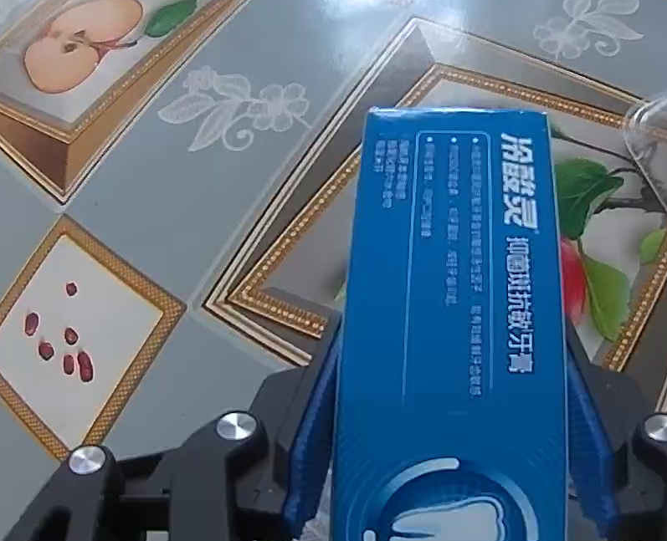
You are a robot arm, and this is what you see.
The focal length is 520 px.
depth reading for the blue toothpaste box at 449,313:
0.10 m.
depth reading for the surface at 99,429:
0.14 m.
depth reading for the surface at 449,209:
0.11 m.
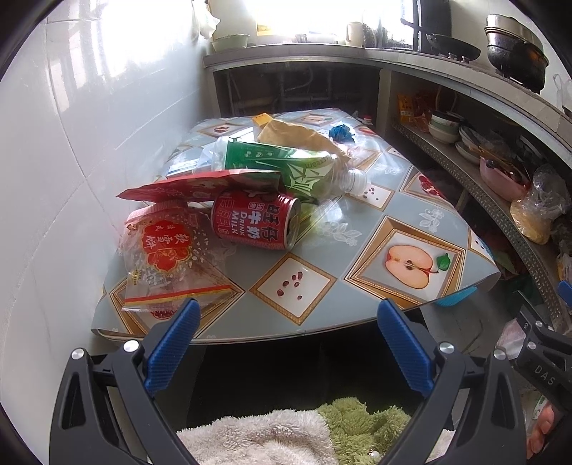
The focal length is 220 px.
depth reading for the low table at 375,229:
0.28 m.
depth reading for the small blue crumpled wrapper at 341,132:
0.45 m.
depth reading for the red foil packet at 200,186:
0.23 m.
